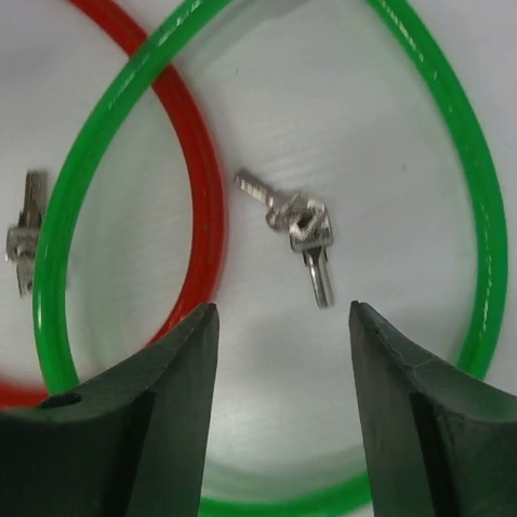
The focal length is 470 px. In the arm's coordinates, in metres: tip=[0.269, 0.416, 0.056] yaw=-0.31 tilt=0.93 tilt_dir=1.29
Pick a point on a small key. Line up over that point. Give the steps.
Small key: at (313, 246)
Spot straight below the gripper: (291, 304)
Gap right in the image ≈ 0.010 m
Gap up in the image ≈ 0.024 m
Image right, in the arm's axes = (cos(yaw), sin(yaw)) = (cos(-0.31), sin(-0.31)) = (0.952, -0.305)
Image up, in the arm's axes = (-sin(yaw), cos(yaw)) = (0.305, 0.952)
Move = gap right × image right + gap up × image up = 0.010 × (0.952, -0.305) + 0.024 × (0.305, 0.952) = (0.017, 0.020) m
Target = tip + move = (0.269, 0.416) + (0.017, 0.020) = (0.286, 0.436) m
Distance to move = √(0.017² + 0.020²) = 0.026 m
Already lined up (within 0.02 m)? 0.026 ≥ 0.02, so no
